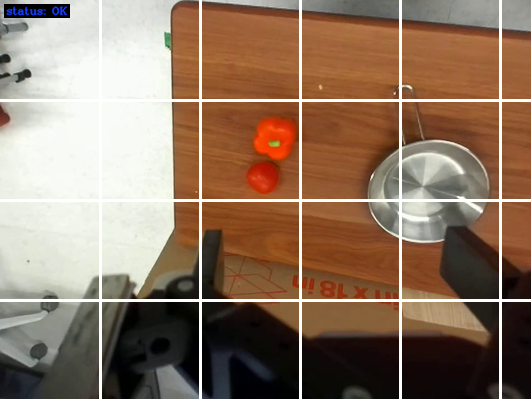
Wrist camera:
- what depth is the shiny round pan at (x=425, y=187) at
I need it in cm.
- 50.5 cm.
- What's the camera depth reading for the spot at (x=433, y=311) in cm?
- 57.3 cm.
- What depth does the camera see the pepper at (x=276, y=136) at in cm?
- 45.6 cm.
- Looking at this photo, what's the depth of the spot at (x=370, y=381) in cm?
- 7.2 cm.
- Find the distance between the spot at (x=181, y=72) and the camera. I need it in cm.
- 51.1 cm.
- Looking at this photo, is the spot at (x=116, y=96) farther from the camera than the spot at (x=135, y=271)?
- No.
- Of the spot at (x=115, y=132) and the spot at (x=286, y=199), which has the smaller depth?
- The spot at (x=286, y=199).
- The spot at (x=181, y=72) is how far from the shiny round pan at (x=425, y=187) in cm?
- 33.8 cm.
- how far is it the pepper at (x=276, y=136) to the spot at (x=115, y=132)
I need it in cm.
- 108.8 cm.
